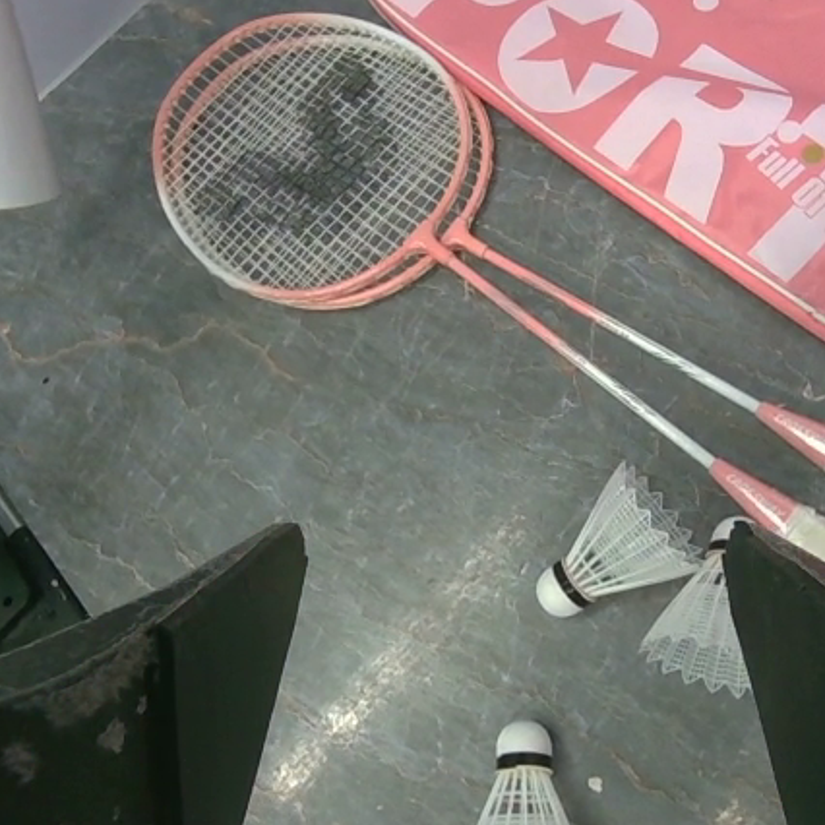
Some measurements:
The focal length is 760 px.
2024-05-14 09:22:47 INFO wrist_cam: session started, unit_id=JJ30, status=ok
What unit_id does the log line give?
JJ30
Determine the left-right offset of the shuttlecocks located at (614, 543) from the fingertips. Give it in inches.
1.8 inches right.
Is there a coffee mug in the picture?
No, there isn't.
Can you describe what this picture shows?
Two pink and white badminton rackets, three white shuttlecocks and a pink bag with white lettering lie on a dark grey, marble-like surface, with dark gripper jaws at the lower edges.
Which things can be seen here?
Two badminton rackets, three shuttlecocks, a pink bag with white lettering, part of a white object and dark gripper jaws are in view.
